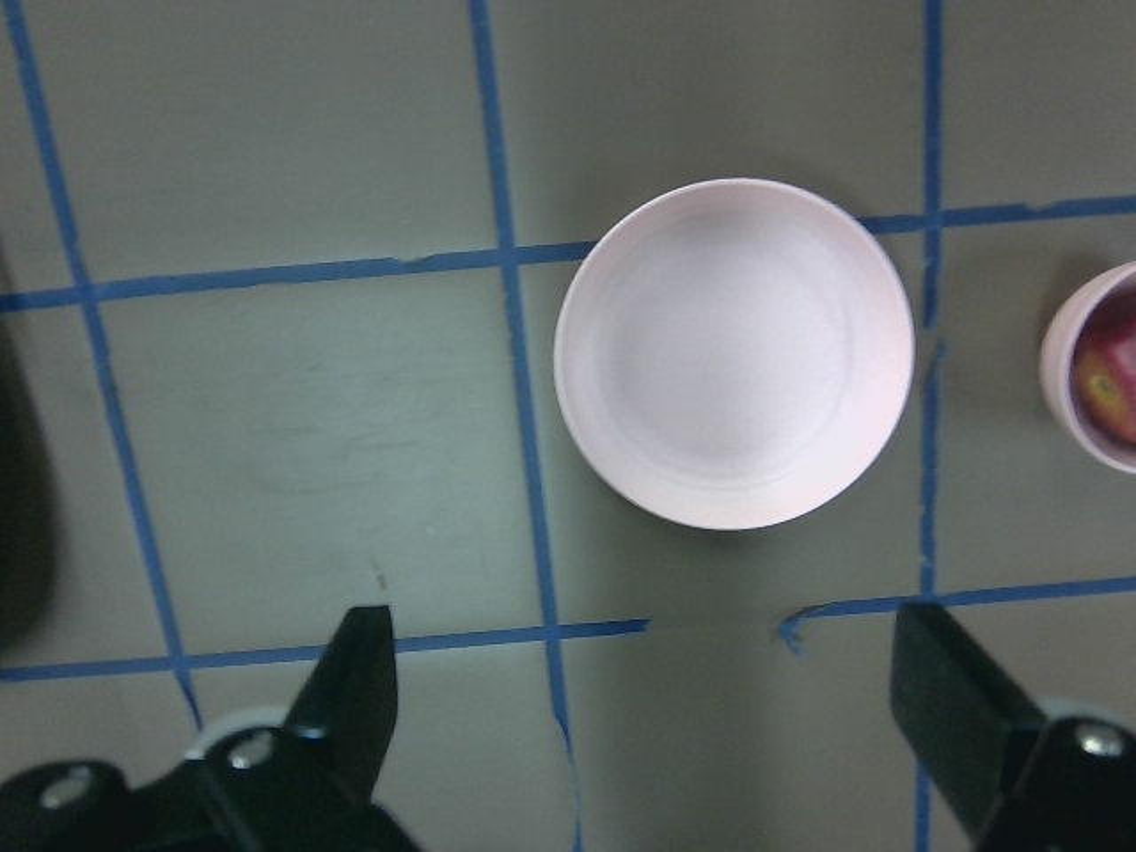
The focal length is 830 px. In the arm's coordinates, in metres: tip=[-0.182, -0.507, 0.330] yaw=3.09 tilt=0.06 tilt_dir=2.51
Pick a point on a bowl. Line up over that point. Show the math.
Bowl: pixel (735, 347)
Going straight down, the gripper lands at: (587, 358)
Error right in the picture: about 0.086 m
Error up in the picture: about 0.003 m
Picture right, in the arm's axes = (cos(yaw), sin(yaw)) = (cos(3.09), sin(3.09)) = (-0.999, 0.052)
Picture up, in the arm's axes = (-sin(yaw), cos(yaw)) = (-0.052, -0.999)
Move = error right * picture right + error up * picture up = 0.086 * (-0.999, 0.052) + 0.003 * (-0.052, -0.999) = (-0.086, 0.001) m
New position = tip + move = (-0.182, -0.507) + (-0.086, 0.001) = (-0.268, -0.506) m
Distance to move = sqrt((-0.086)^2 + 0.001^2) = 0.086 m
Lined up before the move (within 0.02 m)? 0.086 >= 0.02, so no
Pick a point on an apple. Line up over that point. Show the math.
Apple: pixel (1106, 347)
Going straight down, the gripper lands at: (587, 358)
Error right in the picture: about 0.285 m
Error up in the picture: about 0.004 m
Picture right, in the arm's axes = (cos(yaw), sin(yaw)) = (cos(3.09), sin(3.09)) = (-0.999, 0.052)
Picture up, in the arm's axes = (-sin(yaw), cos(yaw)) = (-0.052, -0.999)
Move = error right * picture right + error up * picture up = 0.285 * (-0.999, 0.052) + 0.004 * (-0.052, -0.999) = (-0.285, 0.011) m
New position = tip + move = (-0.182, -0.507) + (-0.285, 0.011) = (-0.467, -0.496) m
Distance to move = sqrt((-0.285)^2 + 0.011^2) = 0.285 m
Lined up before the move (within 0.02 m)? 0.285 >= 0.02, so no
